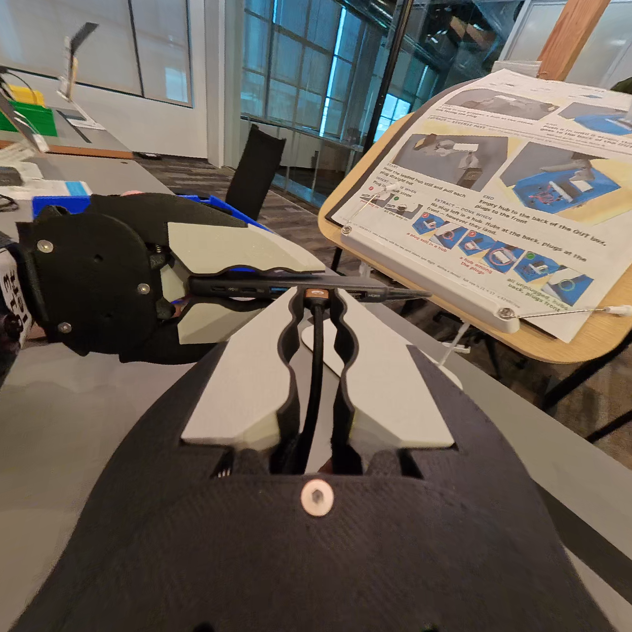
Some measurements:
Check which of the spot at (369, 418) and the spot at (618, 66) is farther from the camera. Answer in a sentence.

The spot at (618, 66), it's more distant.

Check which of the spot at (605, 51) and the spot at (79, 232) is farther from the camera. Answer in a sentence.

The spot at (605, 51), it's more distant.

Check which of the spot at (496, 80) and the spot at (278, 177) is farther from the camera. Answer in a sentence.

The spot at (278, 177), it's more distant.

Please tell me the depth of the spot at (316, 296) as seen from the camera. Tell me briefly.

Looks like 143 mm.

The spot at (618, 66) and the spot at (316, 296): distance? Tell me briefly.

Straight line: 4047 mm.

